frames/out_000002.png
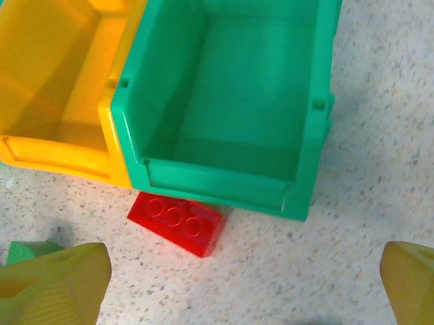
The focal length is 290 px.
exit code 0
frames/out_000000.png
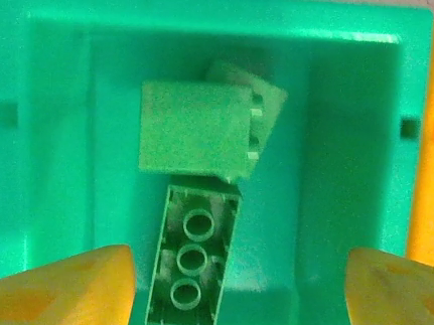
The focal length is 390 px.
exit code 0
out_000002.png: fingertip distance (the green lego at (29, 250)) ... 0.19 m.
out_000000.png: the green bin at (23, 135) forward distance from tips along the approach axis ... 0.02 m.
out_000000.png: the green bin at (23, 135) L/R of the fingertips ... Left.
